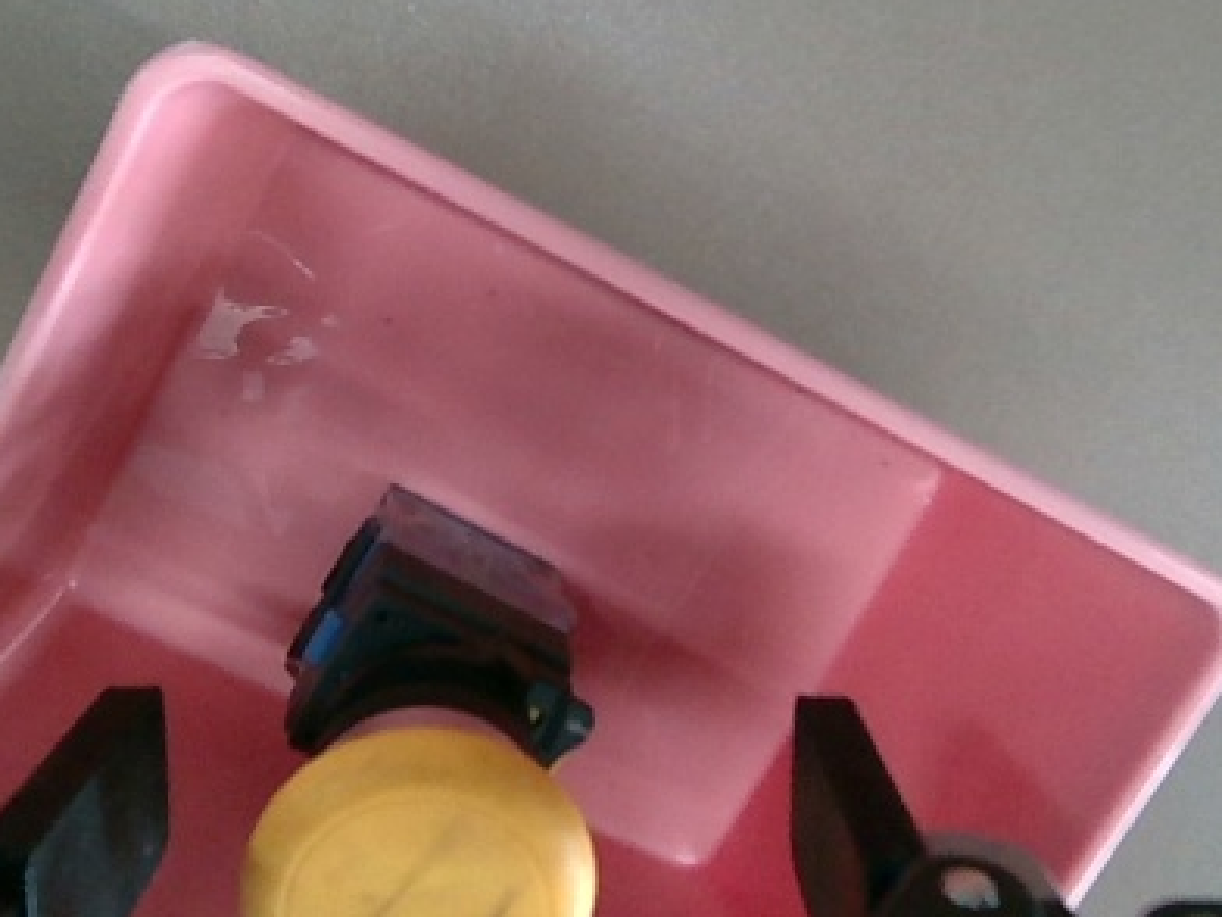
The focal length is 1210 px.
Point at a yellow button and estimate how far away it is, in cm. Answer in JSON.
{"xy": [419, 871], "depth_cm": 12.8}
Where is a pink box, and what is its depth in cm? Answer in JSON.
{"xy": [294, 316], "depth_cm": 19.5}
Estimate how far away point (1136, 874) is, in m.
0.23
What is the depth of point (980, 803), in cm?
16.8
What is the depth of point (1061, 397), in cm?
21.2
